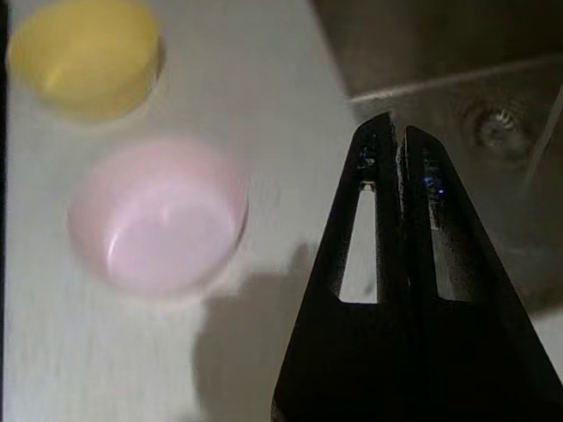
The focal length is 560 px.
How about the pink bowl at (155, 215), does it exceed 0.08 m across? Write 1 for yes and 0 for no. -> 1
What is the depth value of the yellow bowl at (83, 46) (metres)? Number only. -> 0.503
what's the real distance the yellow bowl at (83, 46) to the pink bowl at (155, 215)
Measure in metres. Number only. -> 0.190
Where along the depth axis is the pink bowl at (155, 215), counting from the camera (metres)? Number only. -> 0.420
